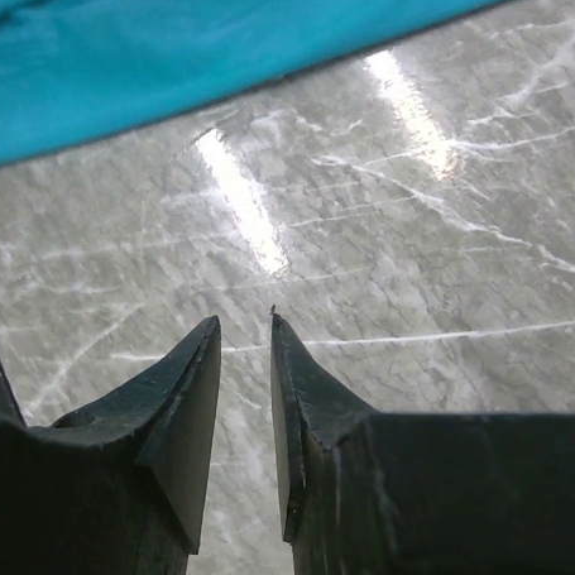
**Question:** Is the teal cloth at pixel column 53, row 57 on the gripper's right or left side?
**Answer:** left

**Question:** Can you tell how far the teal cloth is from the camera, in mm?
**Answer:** 375 millimeters

